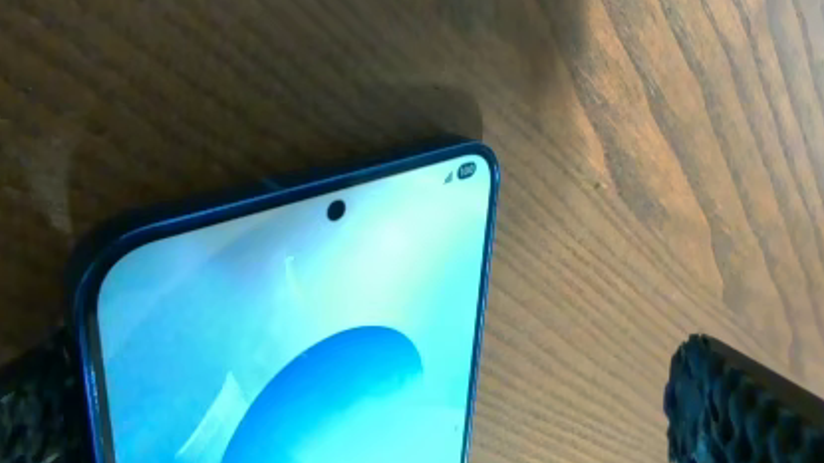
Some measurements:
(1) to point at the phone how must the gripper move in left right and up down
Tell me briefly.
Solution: You'd go 1.4 centimetres left and 0.9 centimetres up.
